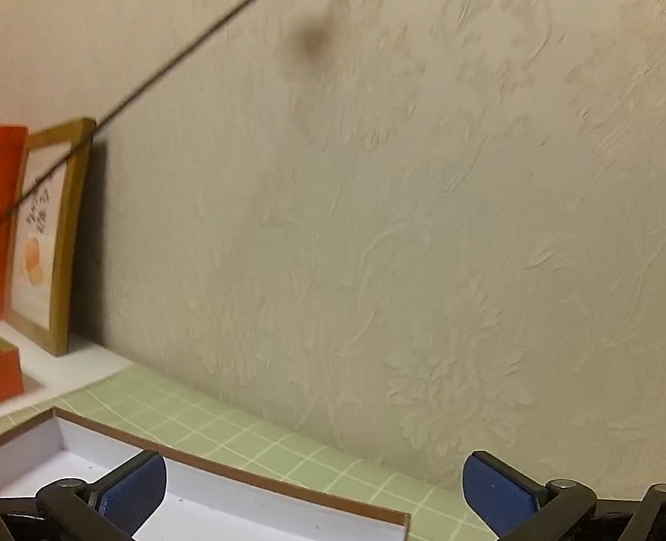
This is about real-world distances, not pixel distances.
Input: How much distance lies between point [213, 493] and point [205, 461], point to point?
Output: 3cm
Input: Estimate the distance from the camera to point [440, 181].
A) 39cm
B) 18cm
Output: A)
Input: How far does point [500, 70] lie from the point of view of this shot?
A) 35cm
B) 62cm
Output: A)
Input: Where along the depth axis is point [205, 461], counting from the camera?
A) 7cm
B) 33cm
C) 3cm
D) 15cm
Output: B)
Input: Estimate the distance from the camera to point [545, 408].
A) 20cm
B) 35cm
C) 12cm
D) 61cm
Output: B)
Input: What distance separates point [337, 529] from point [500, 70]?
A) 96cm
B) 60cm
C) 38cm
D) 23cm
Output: C)
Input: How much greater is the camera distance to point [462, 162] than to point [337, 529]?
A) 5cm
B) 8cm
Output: B)
